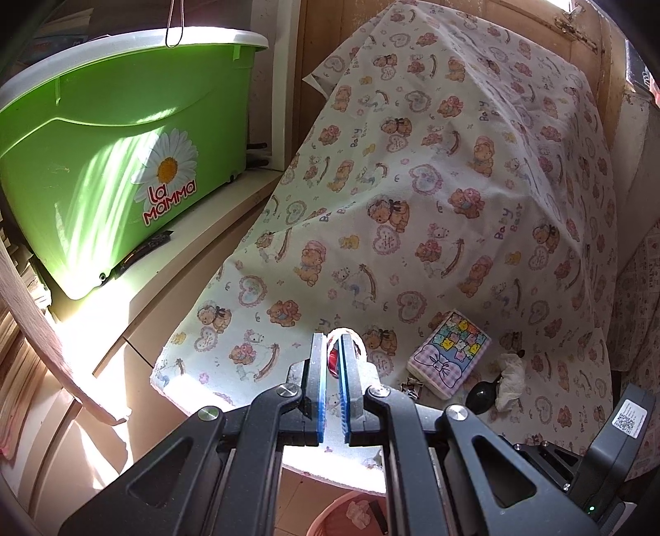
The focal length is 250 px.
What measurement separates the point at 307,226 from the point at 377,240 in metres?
0.07

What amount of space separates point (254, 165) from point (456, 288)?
435 mm

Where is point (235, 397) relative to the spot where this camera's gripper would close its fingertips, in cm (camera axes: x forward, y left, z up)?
(5.8, 7.9, -7.0)

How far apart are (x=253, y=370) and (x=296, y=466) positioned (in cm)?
9.4

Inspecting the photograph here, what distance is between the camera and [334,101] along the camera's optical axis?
0.987 feet

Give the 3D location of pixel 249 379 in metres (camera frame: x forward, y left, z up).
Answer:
(0.202, 0.069, -0.091)

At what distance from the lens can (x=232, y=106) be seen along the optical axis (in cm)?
32.0

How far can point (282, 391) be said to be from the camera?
0.08 meters

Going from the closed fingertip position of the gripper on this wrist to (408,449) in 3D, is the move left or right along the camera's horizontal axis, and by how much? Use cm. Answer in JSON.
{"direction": "right", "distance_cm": 2.1}

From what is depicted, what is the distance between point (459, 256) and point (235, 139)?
391 mm

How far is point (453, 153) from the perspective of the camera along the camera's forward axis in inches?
8.42

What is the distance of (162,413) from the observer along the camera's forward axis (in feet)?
1.02

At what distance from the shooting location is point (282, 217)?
31.7 cm

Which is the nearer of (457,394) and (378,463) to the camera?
(378,463)

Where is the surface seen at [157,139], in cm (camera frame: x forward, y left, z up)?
(22.2, 20.6, 16.4)

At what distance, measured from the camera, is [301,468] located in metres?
0.15

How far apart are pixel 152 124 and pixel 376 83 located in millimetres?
296

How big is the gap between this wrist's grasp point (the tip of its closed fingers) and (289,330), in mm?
122

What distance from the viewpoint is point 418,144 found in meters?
0.23

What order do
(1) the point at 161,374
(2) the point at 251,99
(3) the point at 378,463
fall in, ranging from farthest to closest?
1. (2) the point at 251,99
2. (1) the point at 161,374
3. (3) the point at 378,463

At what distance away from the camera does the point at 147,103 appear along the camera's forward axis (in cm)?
17.6

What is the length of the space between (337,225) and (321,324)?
0.10 m

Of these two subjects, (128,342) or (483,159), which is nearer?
(483,159)

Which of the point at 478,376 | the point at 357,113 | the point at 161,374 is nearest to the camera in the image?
the point at 161,374

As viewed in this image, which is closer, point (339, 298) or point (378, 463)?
point (378, 463)

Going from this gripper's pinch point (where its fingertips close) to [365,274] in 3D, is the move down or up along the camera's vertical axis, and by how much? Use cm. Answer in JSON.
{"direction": "up", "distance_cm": 3.5}

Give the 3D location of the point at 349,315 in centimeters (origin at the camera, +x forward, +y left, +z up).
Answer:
(25.7, -2.1, -4.1)
